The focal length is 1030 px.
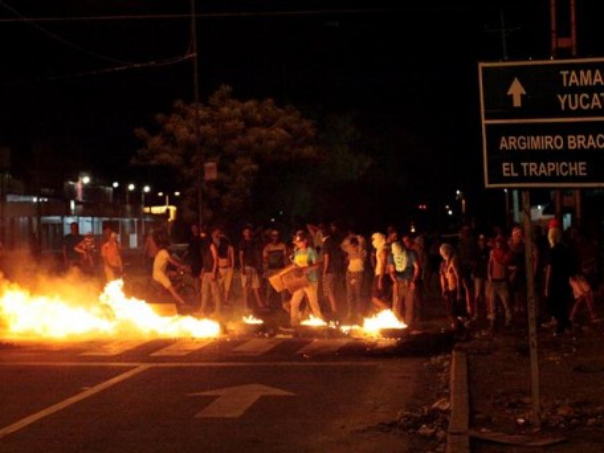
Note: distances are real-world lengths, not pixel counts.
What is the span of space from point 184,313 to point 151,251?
2.50m

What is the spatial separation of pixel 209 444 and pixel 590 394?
4.31 metres

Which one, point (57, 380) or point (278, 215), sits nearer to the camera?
point (57, 380)

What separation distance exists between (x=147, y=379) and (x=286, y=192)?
2615 cm

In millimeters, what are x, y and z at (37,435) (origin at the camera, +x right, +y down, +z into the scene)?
(-2464, 1945, 9555)

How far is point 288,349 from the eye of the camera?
16187mm

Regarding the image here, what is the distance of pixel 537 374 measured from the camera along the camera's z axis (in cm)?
914

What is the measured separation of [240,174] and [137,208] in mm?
45367

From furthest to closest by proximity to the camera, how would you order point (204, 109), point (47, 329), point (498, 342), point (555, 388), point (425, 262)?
point (204, 109), point (425, 262), point (47, 329), point (498, 342), point (555, 388)

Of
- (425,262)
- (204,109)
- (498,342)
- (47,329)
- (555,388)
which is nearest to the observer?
(555,388)

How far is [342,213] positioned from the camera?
44.6 m

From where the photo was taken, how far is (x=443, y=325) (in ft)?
61.9

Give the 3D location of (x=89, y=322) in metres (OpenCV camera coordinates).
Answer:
(-3.96, 1.79, 19.13)

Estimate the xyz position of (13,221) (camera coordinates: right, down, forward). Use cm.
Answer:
(-1654, -27, 5879)

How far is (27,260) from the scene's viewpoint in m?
24.0

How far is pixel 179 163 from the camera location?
114 feet

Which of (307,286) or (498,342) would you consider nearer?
(498,342)

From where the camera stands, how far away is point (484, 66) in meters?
8.77

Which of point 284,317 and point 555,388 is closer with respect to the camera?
point 555,388

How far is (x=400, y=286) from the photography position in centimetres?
1872

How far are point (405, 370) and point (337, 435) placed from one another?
4.40 m

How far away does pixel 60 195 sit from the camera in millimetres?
67649

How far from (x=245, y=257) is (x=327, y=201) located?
2247cm
